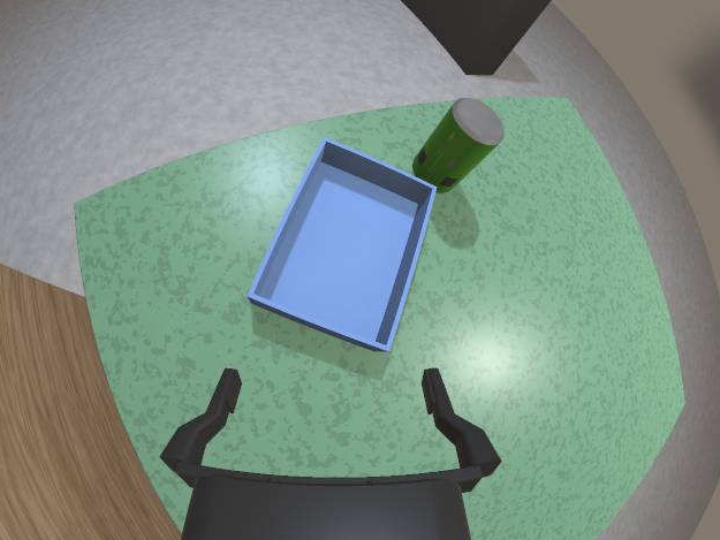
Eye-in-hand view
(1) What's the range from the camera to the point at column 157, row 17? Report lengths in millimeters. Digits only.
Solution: 1232
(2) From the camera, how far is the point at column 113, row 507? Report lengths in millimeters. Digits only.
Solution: 326
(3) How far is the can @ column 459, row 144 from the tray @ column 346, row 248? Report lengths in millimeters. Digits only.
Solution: 167
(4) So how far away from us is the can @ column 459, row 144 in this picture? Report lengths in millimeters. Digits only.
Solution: 310
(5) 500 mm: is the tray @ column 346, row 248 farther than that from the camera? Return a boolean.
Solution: false
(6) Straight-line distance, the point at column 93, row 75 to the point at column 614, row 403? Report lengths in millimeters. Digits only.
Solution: 2317
